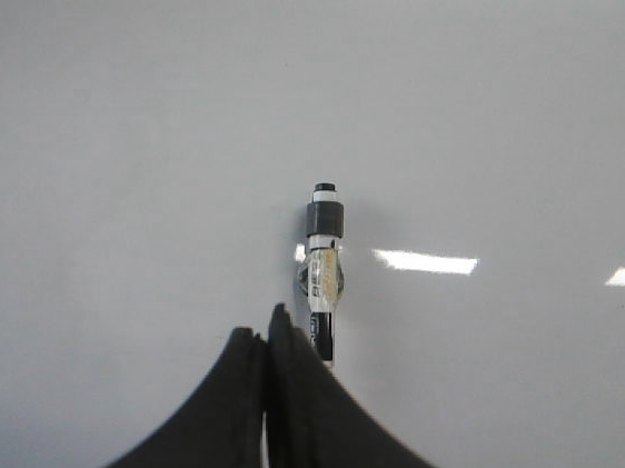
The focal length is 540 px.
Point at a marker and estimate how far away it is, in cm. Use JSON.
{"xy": [321, 261], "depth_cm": 33.4}
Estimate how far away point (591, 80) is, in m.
0.38
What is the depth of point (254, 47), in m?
0.38
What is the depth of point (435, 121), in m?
0.38
